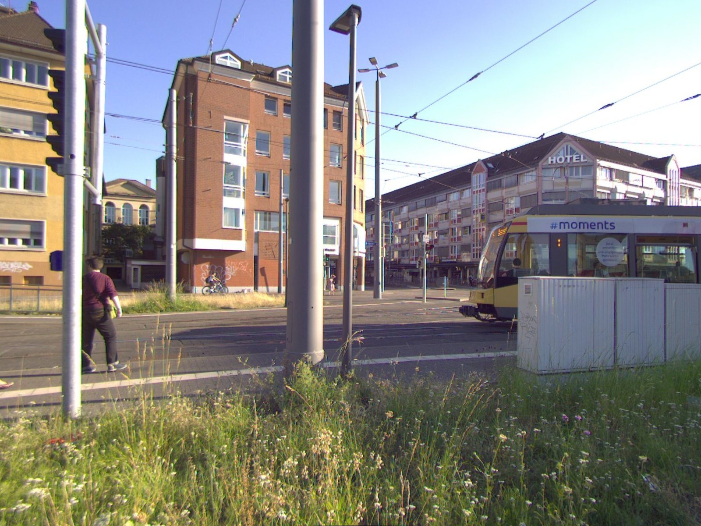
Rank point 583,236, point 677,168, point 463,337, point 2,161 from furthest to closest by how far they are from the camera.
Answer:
point 677,168, point 2,161, point 583,236, point 463,337

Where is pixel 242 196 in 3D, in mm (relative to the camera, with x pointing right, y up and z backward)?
(-8716, 5127, -34861)

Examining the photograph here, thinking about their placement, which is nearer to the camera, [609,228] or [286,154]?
[286,154]

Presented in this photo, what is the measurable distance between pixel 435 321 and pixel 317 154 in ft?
29.5

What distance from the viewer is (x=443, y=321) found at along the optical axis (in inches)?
492

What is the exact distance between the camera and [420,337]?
9.36 m

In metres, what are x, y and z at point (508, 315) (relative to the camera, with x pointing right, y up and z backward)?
(1.75, -0.56, -4.72)

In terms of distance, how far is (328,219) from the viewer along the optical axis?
38727mm

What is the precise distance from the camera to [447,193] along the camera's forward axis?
76.4 metres

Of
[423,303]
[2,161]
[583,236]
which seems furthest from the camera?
[2,161]

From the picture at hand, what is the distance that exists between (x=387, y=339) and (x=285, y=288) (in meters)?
4.96

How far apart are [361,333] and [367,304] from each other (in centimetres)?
824

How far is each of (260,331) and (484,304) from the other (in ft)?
19.1

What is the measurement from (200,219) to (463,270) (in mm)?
24863

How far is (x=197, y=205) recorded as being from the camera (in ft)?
108

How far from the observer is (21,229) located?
27521 millimetres

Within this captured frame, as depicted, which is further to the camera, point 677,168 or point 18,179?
point 677,168

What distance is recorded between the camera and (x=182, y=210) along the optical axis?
3316 cm

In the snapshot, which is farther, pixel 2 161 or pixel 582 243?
pixel 2 161

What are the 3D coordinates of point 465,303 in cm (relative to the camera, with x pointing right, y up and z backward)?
(354, -121, -1318)

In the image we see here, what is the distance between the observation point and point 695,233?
11.2m

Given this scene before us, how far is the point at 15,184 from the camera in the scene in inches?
1074

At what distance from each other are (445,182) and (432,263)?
14686 mm
